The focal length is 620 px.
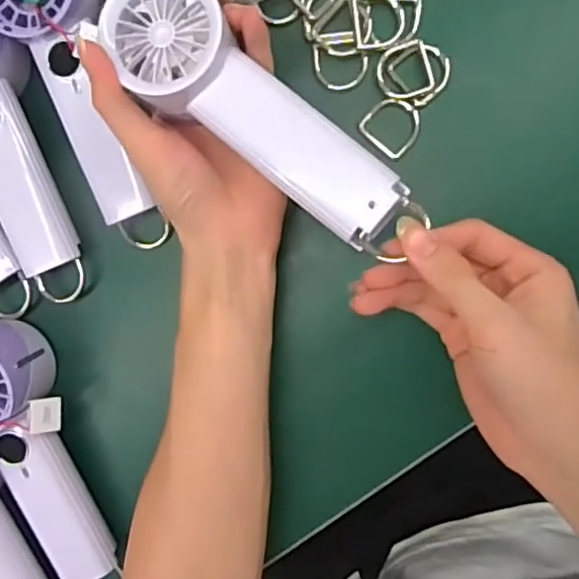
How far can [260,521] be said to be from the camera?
0.36 m

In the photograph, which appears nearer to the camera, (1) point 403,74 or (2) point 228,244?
(2) point 228,244

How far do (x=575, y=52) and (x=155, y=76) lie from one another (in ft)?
0.89

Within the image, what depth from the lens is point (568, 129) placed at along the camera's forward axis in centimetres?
42.2

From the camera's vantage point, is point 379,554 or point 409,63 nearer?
point 409,63

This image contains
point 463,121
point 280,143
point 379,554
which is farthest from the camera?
point 379,554

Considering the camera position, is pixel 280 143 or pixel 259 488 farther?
pixel 259 488

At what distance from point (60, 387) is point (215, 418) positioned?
0.13m

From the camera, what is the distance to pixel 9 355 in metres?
0.36

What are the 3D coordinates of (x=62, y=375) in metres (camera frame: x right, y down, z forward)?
(-0.154, 0.058, 0.413)

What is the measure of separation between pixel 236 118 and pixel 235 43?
4.1cm

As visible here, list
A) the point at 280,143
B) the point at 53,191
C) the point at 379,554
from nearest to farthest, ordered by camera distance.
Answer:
the point at 280,143
the point at 53,191
the point at 379,554

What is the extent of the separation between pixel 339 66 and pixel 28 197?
21.0 cm

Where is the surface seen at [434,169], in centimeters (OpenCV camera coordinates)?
(10.3, -8.6, 45.1)

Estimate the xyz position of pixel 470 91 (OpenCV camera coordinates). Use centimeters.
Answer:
(12.3, -13.6, 43.4)

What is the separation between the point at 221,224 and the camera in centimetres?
33.5

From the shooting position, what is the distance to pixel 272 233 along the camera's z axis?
353mm

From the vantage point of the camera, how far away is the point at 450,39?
424 mm

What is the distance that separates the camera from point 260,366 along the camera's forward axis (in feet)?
1.19

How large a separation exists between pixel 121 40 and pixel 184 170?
0.241ft

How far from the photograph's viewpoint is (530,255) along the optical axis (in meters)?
0.31

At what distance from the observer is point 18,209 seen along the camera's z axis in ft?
1.27

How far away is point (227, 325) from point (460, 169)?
8.41 inches
